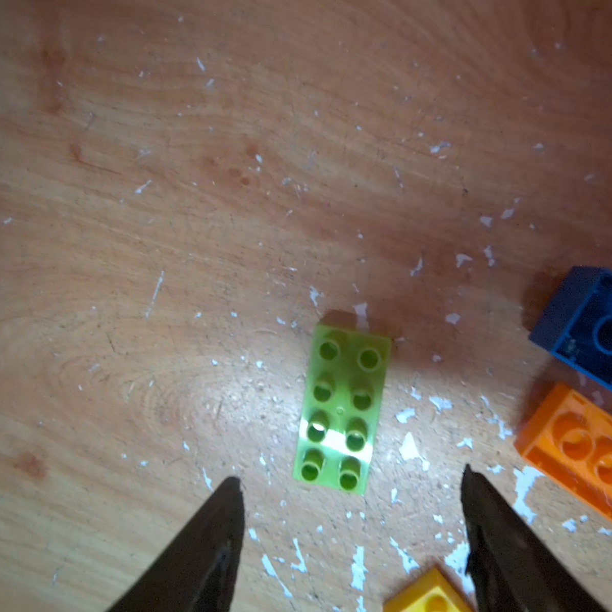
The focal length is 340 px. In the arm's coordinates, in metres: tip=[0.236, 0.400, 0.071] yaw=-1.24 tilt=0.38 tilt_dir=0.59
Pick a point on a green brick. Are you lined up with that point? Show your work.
Green brick: at (348, 358)
Where the gripper would land: (366, 421)
Gap right in the picture ≈ -0.008 m
Gap up in the picture ≈ 0.024 m
Picture right, in the arm's axes = (cos(yaw), sin(yaw)) = (cos(-1.24), sin(-1.24)) = (0.325, -0.946)
Picture up, in the arm's axes = (-sin(yaw), cos(yaw)) = (0.946, 0.325)
Move = gap right * picture right + gap up * picture up = -0.008 * (0.325, -0.946) + 0.024 * (0.946, 0.325) = (0.020, 0.015) m
Target = tip + move = (0.236, 0.400) + (0.020, 0.015) = (0.256, 0.415) m
Length of the move = sqrt(0.020^2 + 0.015^2) = 0.025 m
Lined up (within 0.02 m)? 0.025 >= 0.02, so no
